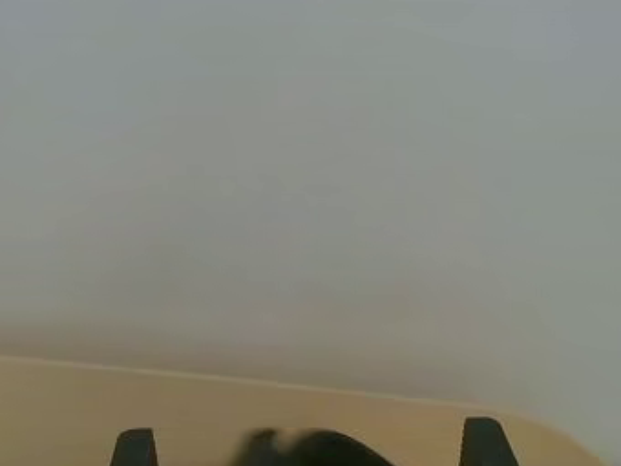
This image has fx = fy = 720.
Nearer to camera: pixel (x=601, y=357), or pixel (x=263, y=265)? Pixel (x=263, y=265)
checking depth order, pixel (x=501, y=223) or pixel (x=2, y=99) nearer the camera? Pixel (x=2, y=99)
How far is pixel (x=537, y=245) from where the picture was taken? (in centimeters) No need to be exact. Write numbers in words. Twenty-seven centimetres
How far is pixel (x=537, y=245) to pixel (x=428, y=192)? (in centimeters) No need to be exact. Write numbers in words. Five centimetres
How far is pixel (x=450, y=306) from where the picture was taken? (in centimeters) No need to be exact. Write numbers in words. Twenty-eight centimetres
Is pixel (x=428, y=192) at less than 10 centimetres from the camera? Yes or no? No
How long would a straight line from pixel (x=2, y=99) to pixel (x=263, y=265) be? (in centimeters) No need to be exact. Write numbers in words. Ten centimetres
